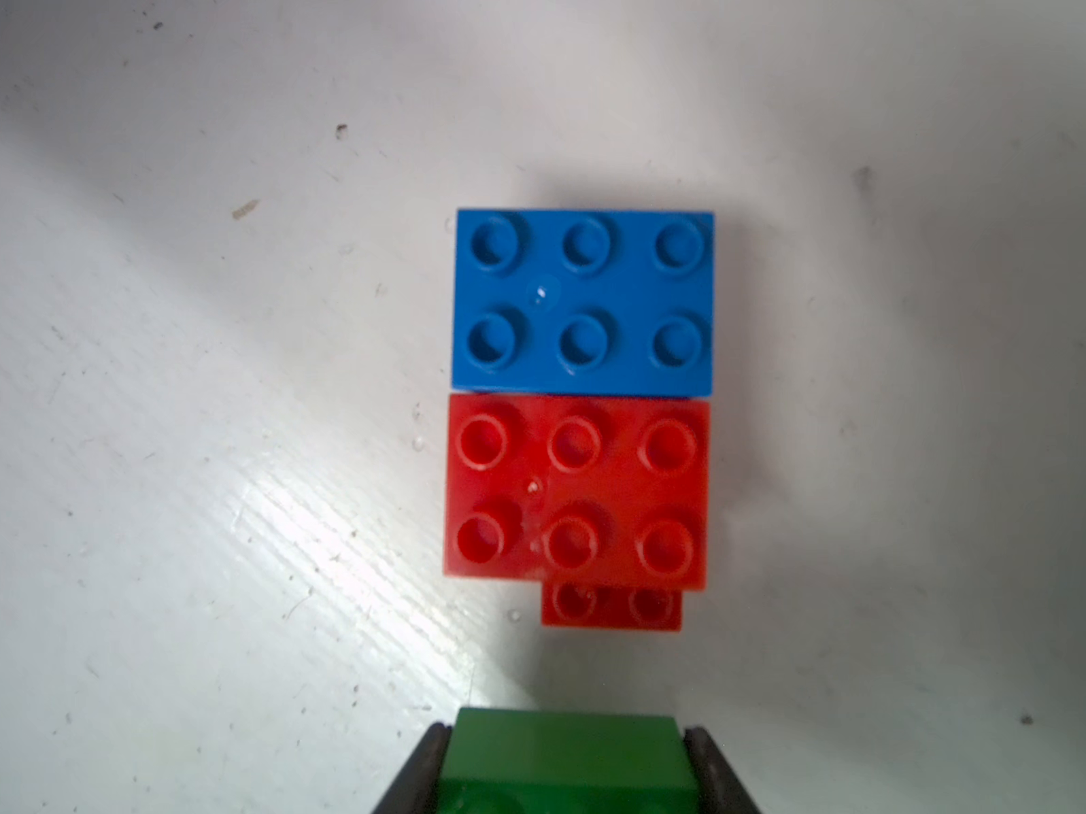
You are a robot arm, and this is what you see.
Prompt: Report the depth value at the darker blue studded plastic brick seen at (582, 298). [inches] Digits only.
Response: 3.4

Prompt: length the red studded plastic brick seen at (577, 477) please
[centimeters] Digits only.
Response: 5.0

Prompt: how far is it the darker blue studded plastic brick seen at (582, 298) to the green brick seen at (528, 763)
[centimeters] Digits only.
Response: 7.4

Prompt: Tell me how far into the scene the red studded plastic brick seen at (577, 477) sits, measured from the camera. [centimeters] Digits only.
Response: 8.7

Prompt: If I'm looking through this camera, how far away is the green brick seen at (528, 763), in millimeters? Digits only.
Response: 74

